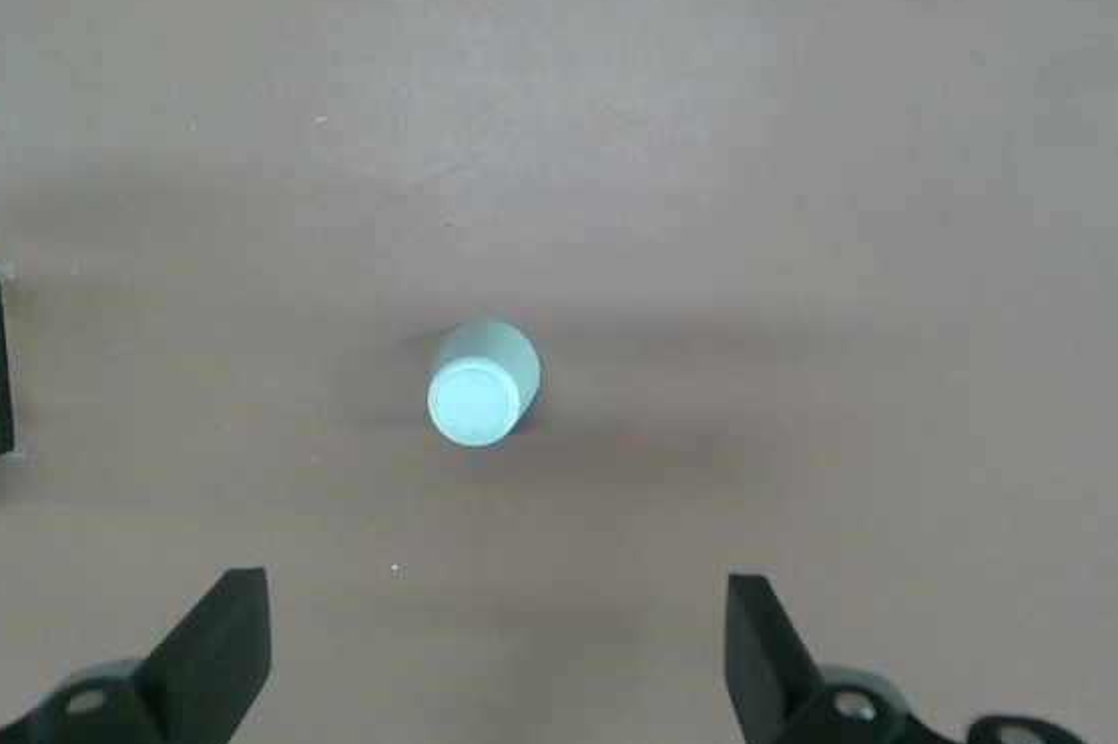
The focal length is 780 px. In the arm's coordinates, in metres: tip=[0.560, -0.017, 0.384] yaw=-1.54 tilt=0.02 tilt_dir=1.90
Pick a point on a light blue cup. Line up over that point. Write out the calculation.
Light blue cup: at (482, 388)
Going straight down, the gripper lands at: (549, 327)
Gap right in the picture ≈ -0.038 m
Gap up in the picture ≈ -0.025 m
Picture right, in the arm's axes = (cos(yaw), sin(yaw)) = (cos(-1.54), sin(-1.54)) = (0.031, -1.000)
Picture up, in the arm's axes = (-sin(yaw), cos(yaw)) = (1.000, 0.031)
Move = gap right × picture right + gap up × picture up = -0.038 × (0.031, -1.000) + (-0.025) × (1.000, 0.031) = (-0.026, 0.037) m
New position = tip + move = (0.560, -0.017) + (-0.026, 0.037) = (0.534, 0.020) m
Length of the move = √((-0.026)² + 0.037²) = 0.045 m
Lined up to begin with (within 0.02 m)? 0.045 ≥ 0.02, so no
